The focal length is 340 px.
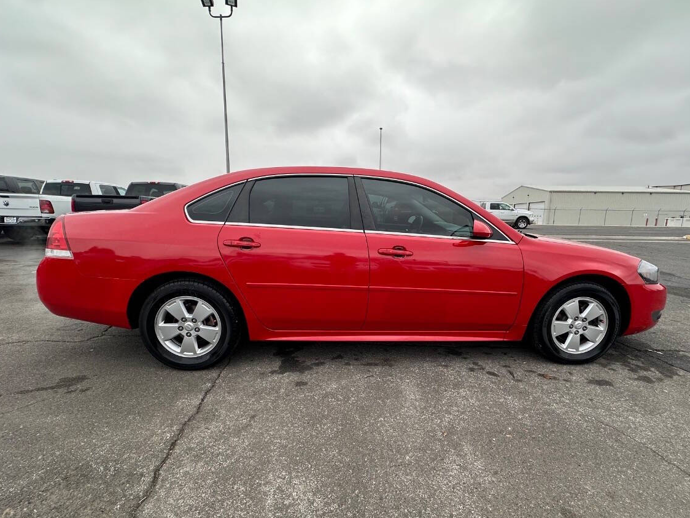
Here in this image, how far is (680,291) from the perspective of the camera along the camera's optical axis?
5239 millimetres

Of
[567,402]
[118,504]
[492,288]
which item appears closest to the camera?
[118,504]

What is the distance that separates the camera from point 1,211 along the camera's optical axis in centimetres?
836

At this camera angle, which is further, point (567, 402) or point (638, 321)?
point (638, 321)

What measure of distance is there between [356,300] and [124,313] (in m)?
1.80

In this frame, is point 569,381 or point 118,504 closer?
point 118,504

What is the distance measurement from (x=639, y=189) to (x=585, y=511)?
67929 mm

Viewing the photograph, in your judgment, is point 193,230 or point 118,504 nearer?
point 118,504

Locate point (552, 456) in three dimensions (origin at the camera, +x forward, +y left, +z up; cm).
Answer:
(174, -112, -106)

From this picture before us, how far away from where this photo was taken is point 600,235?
16.5 m

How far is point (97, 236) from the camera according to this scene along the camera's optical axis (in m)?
2.62

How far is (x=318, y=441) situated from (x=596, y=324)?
2515 millimetres

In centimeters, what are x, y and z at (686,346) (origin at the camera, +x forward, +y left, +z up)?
(314, -337, -86)

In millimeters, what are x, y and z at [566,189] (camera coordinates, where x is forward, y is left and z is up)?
(48742, -33094, 10319)

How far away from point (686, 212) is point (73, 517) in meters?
63.4

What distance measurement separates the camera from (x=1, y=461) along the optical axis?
175 cm

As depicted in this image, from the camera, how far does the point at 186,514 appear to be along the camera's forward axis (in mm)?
1455

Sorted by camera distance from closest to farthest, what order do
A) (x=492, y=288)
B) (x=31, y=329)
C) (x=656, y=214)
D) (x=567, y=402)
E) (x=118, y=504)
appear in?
(x=118, y=504) → (x=567, y=402) → (x=492, y=288) → (x=31, y=329) → (x=656, y=214)

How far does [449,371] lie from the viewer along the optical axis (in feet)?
8.73

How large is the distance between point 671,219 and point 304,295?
5215 centimetres

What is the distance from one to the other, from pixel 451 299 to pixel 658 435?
1.45 meters

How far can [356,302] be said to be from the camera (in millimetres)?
2629

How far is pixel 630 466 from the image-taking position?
1675mm
